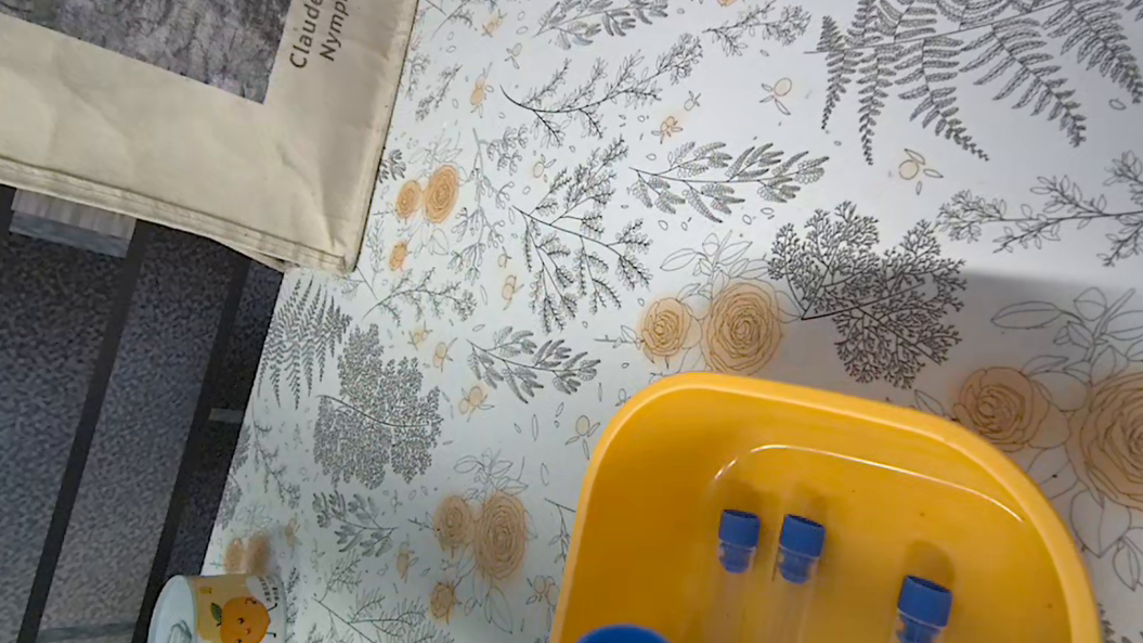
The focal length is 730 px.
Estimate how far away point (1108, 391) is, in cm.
22.6
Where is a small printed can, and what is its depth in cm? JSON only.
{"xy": [215, 638], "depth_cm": 47.4}
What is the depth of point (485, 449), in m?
0.412
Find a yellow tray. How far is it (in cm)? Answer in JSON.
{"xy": [922, 502], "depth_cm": 25.0}
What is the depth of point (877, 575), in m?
0.255
